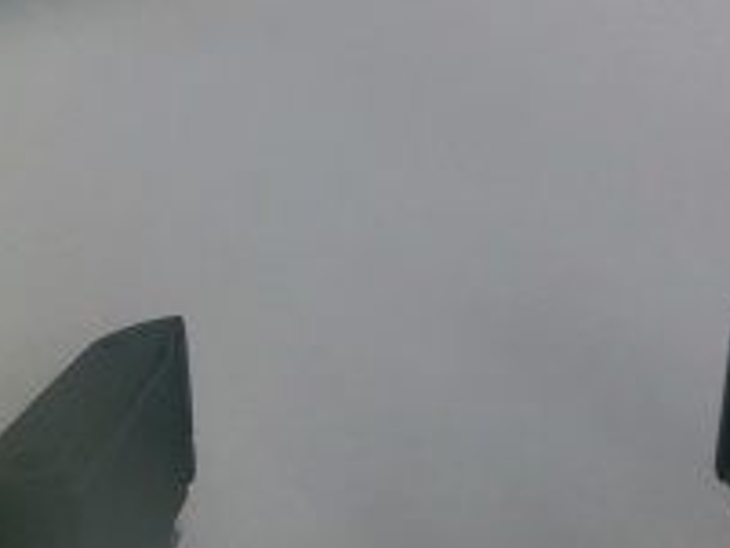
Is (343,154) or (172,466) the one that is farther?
(343,154)

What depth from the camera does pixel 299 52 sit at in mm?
301

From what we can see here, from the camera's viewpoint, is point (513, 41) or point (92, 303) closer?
point (92, 303)

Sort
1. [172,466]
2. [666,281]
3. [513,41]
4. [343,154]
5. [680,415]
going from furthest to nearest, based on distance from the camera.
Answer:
[513,41], [343,154], [666,281], [680,415], [172,466]

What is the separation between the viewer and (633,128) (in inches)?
10.31

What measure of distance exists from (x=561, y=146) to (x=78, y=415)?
20.9 cm

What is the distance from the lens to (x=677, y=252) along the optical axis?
0.721 ft

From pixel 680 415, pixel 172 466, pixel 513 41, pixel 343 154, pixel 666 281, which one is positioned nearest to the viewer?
pixel 172 466

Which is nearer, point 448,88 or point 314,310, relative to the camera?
point 314,310

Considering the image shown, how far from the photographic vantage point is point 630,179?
0.797ft

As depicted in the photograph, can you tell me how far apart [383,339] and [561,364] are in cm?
4.5

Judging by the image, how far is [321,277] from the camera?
217 millimetres

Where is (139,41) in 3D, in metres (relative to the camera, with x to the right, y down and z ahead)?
(-0.087, -0.089, 0.312)

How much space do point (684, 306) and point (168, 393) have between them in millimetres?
158

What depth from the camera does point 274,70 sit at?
11.56 inches

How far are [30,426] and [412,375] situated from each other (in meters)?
0.13

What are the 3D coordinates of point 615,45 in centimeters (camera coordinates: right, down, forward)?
(9.5, -8.6, 29.9)

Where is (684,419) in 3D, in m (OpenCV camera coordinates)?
(0.075, 0.034, 0.180)

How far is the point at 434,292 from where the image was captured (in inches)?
8.36

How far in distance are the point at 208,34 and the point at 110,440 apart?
0.27 m

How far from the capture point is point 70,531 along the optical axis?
0.07 m

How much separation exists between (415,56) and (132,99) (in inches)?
4.07

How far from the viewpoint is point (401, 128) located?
0.872 ft
